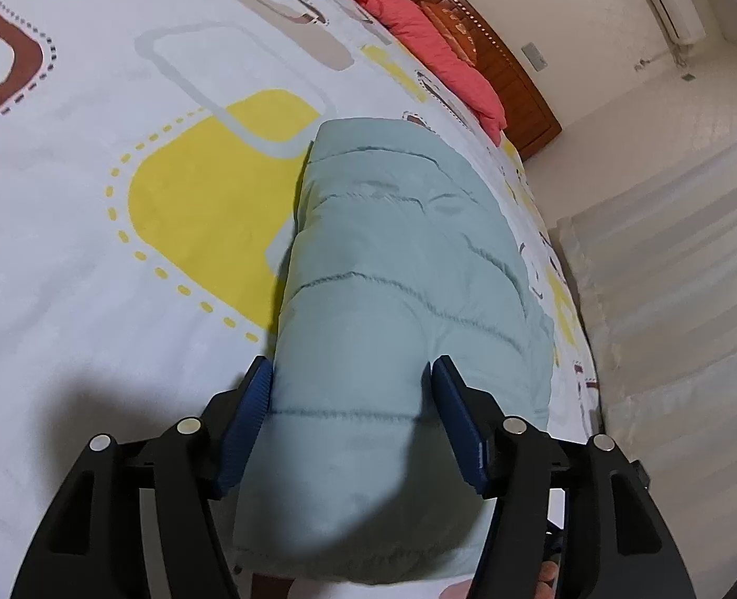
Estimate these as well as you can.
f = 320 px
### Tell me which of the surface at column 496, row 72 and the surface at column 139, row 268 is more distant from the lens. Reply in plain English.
The surface at column 496, row 72, it's more distant.

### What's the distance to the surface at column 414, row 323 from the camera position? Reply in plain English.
That's 12.4 centimetres.

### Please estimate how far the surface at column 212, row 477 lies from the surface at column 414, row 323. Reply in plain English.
That's roughly 8.9 centimetres.

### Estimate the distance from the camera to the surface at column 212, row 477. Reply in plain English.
Around 6.1 centimetres.

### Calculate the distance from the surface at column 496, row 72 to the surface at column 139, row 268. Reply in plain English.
roughly 188.5 centimetres

